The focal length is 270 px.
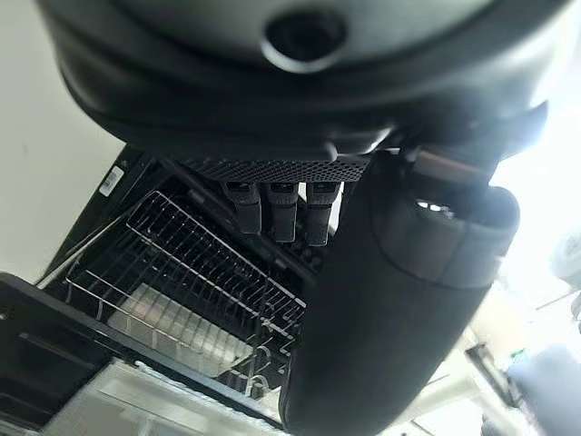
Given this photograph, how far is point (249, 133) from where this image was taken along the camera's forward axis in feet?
0.21

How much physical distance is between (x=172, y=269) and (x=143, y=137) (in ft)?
1.80

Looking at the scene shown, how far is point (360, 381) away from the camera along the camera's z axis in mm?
77

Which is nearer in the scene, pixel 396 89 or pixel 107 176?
pixel 396 89

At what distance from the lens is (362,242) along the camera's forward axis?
69mm

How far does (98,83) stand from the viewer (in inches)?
2.09

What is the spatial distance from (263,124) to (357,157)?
32 mm

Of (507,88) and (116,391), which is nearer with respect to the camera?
(507,88)

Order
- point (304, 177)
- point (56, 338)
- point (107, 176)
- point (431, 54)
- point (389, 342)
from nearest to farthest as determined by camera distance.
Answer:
point (431, 54) → point (389, 342) → point (304, 177) → point (56, 338) → point (107, 176)

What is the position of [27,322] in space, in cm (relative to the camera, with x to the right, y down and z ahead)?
(-24.9, 8.4, 24.7)

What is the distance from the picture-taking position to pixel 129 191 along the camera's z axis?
1.509 feet

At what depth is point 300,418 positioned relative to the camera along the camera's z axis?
88 millimetres

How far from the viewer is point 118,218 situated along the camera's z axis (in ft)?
1.56

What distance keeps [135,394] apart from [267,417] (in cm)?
14.6

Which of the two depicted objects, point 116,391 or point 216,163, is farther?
point 116,391

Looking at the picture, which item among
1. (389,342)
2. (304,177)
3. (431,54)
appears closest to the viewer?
(431,54)

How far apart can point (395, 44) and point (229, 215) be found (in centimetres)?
49.6

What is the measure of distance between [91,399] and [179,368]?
106 millimetres

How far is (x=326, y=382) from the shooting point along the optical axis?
0.08 metres

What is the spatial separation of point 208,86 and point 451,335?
79 millimetres

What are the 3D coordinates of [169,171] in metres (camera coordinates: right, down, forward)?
(-0.222, -0.095, 0.457)

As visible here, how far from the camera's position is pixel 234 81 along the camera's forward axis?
5.4cm

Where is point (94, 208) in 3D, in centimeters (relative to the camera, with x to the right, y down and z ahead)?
(-35.3, -3.5, 46.9)
